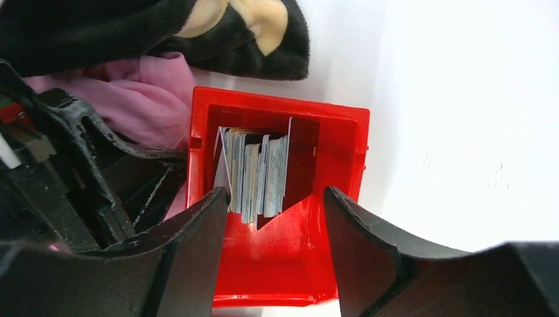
Question: what's the side-to-side gap from the fingers to the pink cloth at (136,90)
Answer: From here, 9.4cm left.

Question: Depth estimate for the pink cloth, please.
Answer: Maybe 19.2cm.

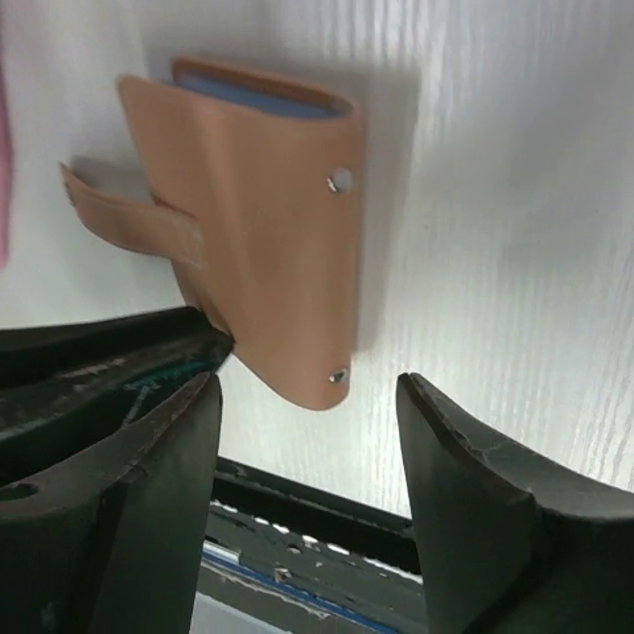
Question: what's the side-to-side gap from the fingers to the card holder at (247,138)
Answer: From here, 1.5cm left.

Question: Depth estimate for the card holder at (247,138), please.
Answer: Maybe 14.6cm.

